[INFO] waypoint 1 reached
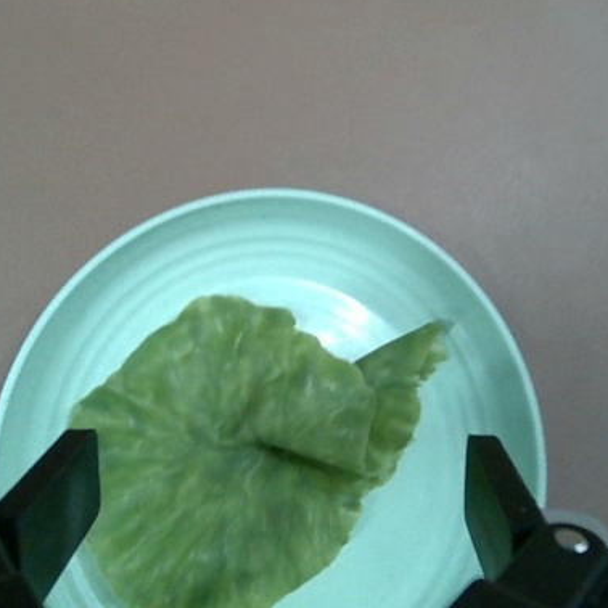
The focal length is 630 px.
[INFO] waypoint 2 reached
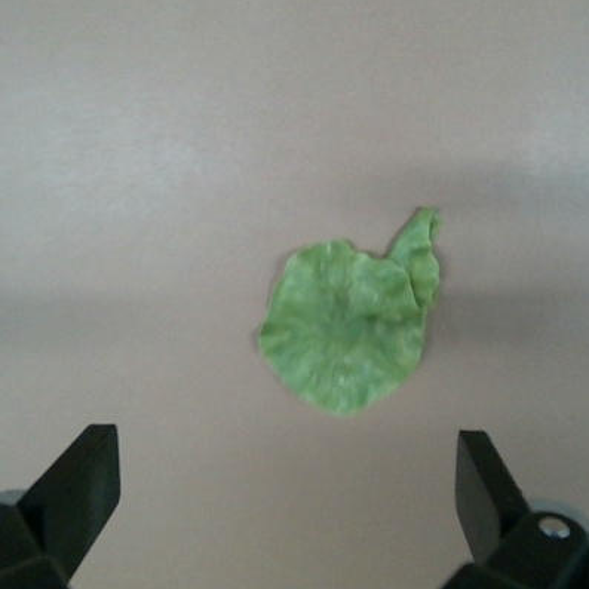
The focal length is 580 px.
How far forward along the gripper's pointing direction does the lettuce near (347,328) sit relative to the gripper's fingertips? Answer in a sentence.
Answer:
The lettuce near (347,328) is 236 mm ahead.
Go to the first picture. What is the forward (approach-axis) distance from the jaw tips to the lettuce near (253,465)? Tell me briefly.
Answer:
65 mm more.
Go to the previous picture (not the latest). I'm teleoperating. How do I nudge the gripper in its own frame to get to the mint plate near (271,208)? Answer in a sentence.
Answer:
The fingertips need to go 11 mm to the left, 62 mm up and 102 mm forward.
